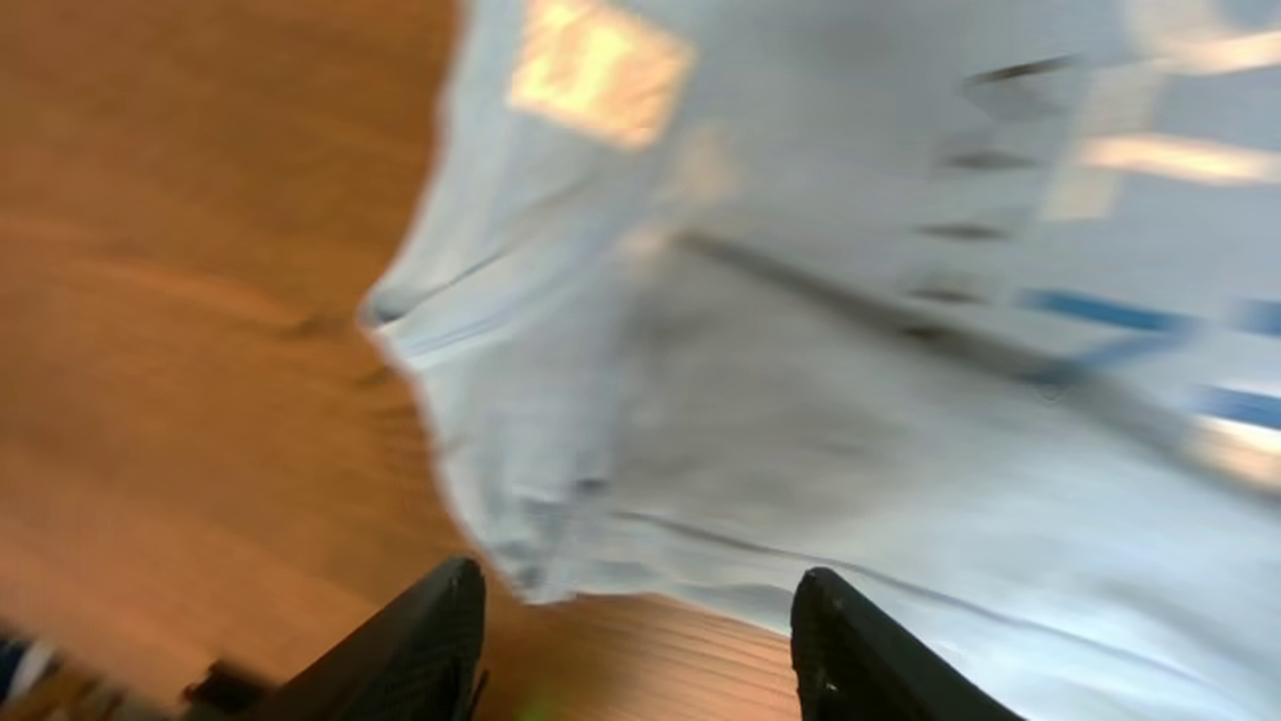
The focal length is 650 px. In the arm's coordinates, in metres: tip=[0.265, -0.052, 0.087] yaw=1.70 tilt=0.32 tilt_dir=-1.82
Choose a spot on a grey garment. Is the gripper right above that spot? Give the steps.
Grey garment: at (731, 409)
Spot straight below the gripper: (739, 375)
Offset right in the picture ≈ -0.002 m
Offset up in the picture ≈ -0.010 m
Picture right, in the arm's axes = (cos(yaw), sin(yaw)) = (cos(1.70), sin(1.70)) = (-0.129, 0.992)
Picture up, in the arm's axes = (-sin(yaw), cos(yaw)) = (-0.992, -0.129)
Move = offset right * picture right + offset up * picture up = -0.002 * (-0.129, 0.992) + (-0.010) * (-0.992, -0.129) = (0.010, -0.001) m
New position = tip + move = (0.265, -0.052) + (0.010, -0.001) = (0.275, -0.053) m
Distance to move = sqrt(0.010^2 + (-0.001)^2) = 0.010 m
Lined up (within 0.02 m)? 0.010 < 0.02, so yes
